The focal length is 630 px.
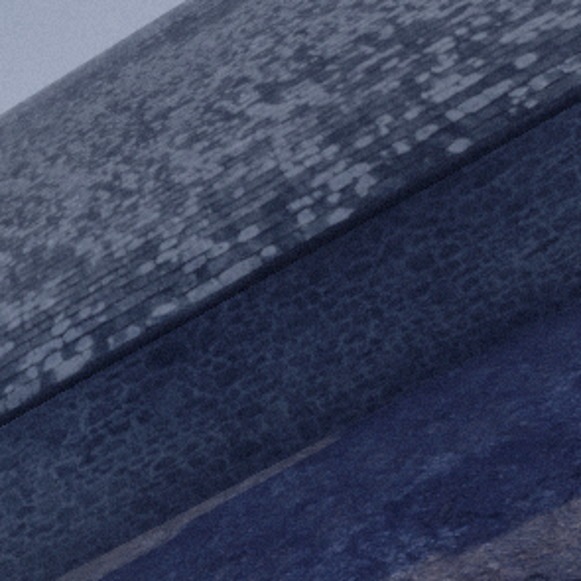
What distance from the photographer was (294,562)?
6.88 meters

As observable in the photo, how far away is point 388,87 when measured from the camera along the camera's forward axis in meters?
11.4

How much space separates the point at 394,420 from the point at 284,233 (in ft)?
10.8

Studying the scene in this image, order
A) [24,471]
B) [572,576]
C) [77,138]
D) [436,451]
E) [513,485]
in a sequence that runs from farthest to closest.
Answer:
1. [77,138]
2. [24,471]
3. [436,451]
4. [513,485]
5. [572,576]

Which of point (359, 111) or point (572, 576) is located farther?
point (359, 111)

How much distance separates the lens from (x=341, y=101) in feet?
38.0

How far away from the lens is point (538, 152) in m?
10.3

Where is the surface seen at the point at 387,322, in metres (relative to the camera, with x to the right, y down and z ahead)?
(1.44, 0.52, 10.16)

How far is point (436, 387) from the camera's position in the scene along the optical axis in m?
9.97

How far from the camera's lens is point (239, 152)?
11.6 meters

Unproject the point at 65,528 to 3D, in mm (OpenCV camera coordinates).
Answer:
(-3729, 3964, 9766)

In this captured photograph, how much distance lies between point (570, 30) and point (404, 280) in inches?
184

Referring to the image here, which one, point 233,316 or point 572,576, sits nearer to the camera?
point 572,576

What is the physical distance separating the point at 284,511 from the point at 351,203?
184 inches

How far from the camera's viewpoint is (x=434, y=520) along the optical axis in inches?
254

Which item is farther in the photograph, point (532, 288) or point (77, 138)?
point (77, 138)

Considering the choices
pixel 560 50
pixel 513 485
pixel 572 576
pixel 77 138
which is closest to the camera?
pixel 572 576

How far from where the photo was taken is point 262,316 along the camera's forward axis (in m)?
9.93

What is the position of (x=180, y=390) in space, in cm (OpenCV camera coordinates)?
(-179, 162, 986)

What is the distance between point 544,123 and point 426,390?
433cm

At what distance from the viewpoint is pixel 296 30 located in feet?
44.8

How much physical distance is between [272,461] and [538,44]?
7802mm

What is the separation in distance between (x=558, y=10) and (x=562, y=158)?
2.74 meters
